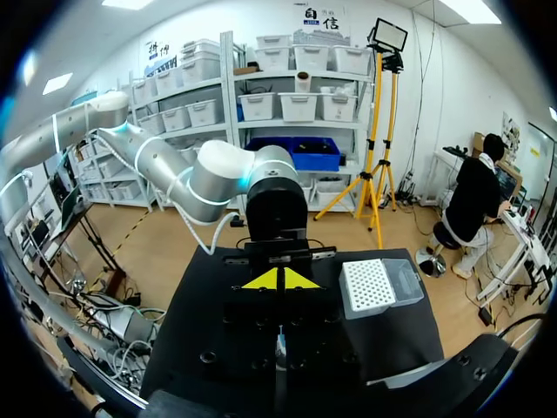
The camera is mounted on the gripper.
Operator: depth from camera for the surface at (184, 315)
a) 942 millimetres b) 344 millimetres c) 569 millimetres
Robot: b
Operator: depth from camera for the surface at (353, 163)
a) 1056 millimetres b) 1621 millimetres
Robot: b
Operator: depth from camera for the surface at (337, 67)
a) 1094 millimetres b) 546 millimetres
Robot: a
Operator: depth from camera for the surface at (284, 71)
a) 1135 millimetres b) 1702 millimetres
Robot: a
